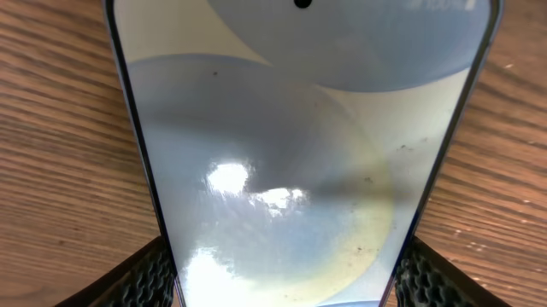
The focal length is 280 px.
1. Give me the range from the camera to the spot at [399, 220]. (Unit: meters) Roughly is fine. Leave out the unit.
0.08
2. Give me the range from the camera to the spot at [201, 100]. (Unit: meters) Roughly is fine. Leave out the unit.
0.07
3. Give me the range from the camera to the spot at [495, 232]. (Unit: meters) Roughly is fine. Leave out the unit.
0.10
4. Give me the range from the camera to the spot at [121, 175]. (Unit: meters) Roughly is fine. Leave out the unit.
0.09
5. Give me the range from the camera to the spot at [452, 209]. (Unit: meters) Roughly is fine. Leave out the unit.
0.09
